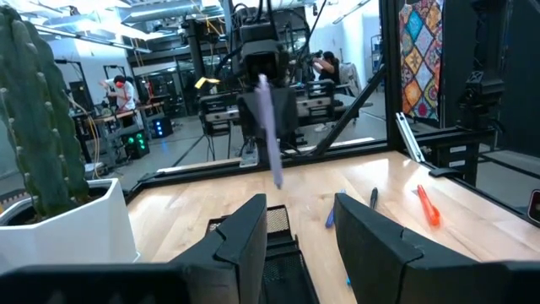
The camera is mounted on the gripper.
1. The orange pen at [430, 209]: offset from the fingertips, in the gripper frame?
Right 24.3 centimeters; down 17.6 centimeters; forward 28.4 centimeters
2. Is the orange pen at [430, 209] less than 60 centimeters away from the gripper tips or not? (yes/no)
Yes
